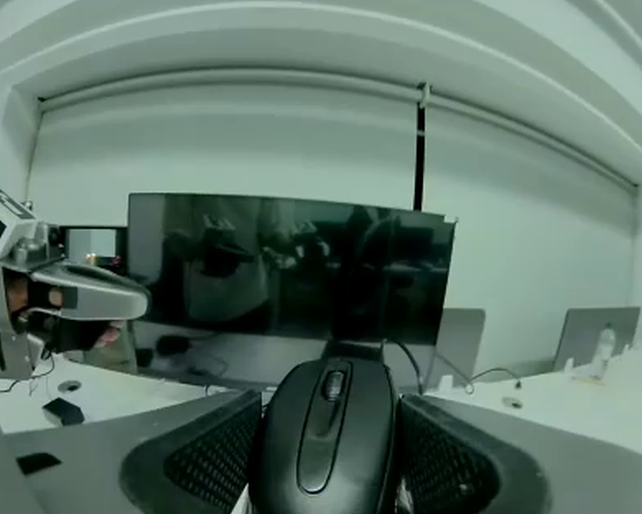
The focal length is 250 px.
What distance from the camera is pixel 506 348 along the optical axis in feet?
3.047

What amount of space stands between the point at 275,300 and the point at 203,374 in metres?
0.219

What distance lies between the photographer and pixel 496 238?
917 millimetres

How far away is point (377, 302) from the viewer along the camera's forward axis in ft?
1.458

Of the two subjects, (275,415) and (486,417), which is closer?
(486,417)

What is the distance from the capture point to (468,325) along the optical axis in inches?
24.12

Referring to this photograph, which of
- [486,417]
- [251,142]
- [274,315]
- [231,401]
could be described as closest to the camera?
[486,417]

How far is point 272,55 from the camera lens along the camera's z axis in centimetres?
76.9

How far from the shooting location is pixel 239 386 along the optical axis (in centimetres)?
44.5

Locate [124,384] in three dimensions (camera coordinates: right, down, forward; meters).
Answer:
(-0.530, 0.330, 0.519)

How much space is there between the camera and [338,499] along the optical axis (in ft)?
0.195

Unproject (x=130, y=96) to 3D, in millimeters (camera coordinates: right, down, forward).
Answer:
(-796, -688, 820)

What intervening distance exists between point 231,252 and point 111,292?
0.837 feet

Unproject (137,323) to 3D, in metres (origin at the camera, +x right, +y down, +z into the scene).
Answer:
(-0.373, 0.129, 0.431)

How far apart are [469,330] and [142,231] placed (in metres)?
0.818

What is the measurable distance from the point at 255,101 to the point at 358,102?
1.253ft

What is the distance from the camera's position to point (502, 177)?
3.009ft

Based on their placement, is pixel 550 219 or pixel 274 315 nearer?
pixel 274 315

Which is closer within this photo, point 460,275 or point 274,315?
point 274,315

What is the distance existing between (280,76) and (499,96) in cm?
86.3

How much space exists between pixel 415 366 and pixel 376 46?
3.123 ft

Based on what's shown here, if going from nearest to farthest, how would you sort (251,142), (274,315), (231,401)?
(231,401) < (274,315) < (251,142)

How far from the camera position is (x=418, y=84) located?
2.808ft
